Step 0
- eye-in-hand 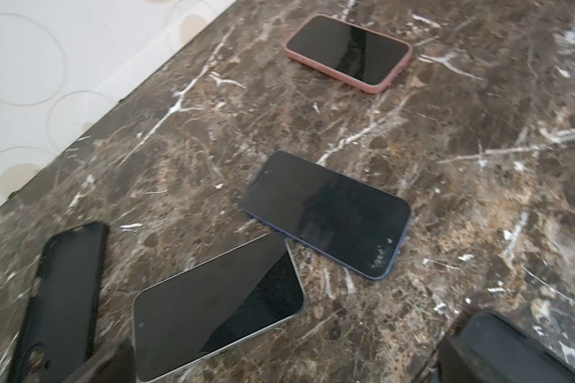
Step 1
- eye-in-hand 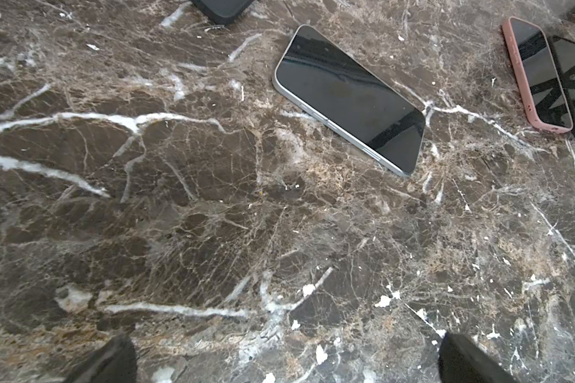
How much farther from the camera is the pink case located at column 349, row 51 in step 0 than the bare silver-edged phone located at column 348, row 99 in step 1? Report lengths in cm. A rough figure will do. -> 10
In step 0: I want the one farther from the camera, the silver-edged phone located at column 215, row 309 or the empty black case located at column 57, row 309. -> empty black case
